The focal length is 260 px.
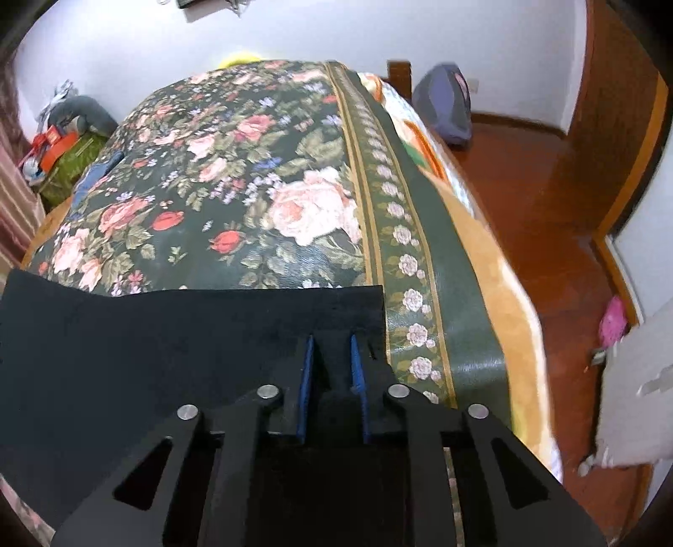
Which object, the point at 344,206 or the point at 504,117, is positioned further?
the point at 504,117

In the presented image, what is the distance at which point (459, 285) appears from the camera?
0.136 meters

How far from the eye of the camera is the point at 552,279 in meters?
0.628

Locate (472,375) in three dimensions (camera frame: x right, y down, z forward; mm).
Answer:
(72, 48, 111)

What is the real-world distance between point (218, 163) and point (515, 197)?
3.593 ft

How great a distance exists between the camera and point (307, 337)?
117 mm

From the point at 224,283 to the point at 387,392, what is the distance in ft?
0.379

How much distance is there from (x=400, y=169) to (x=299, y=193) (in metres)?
0.081

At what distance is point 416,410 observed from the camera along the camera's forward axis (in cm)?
6.8

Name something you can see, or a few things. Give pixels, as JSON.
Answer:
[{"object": "pants", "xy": [168, 336]}]

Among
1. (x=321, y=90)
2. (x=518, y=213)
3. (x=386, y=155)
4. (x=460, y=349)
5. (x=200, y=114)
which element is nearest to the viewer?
(x=460, y=349)

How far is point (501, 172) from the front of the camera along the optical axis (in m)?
0.918

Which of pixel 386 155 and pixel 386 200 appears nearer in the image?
pixel 386 200

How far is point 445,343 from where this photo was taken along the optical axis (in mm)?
121

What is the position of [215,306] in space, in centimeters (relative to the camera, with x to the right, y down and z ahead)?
(-6.6, 1.6, 14.0)

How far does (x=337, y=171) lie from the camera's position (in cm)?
17.3

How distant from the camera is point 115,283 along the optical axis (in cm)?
16.9

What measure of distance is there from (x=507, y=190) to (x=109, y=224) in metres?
1.219
